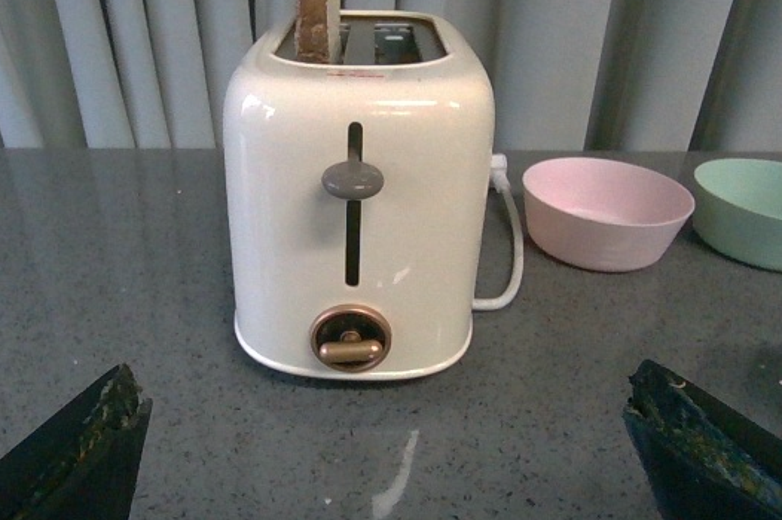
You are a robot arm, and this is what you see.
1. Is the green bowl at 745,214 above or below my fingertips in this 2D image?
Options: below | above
above
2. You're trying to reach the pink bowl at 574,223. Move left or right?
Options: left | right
right
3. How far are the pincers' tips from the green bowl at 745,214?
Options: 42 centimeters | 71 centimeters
42 centimeters
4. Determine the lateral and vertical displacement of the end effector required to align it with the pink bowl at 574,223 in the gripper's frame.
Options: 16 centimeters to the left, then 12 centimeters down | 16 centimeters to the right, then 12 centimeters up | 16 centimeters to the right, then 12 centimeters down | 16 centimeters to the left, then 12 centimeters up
16 centimeters to the right, then 12 centimeters down
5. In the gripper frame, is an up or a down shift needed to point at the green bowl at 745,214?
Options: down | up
down
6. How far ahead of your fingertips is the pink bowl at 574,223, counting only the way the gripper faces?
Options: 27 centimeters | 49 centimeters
27 centimeters
